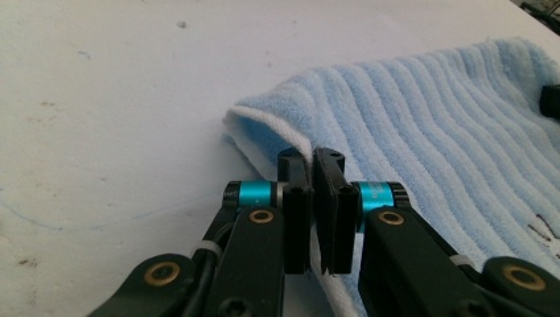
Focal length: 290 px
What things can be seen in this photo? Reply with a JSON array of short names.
["towel", "robot gripper", "white surface"]
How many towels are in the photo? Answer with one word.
One
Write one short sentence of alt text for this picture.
A black gripper pinches the edge of a light blue ribbed towel on a white surface.
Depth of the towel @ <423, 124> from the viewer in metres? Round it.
Approximately 0.18 m.
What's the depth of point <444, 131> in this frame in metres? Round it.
Approximately 0.19 m.
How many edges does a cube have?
A cube has twelve edges.
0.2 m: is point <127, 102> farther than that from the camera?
No.
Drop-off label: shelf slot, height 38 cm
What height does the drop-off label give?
The label gives a height of 38 cm.
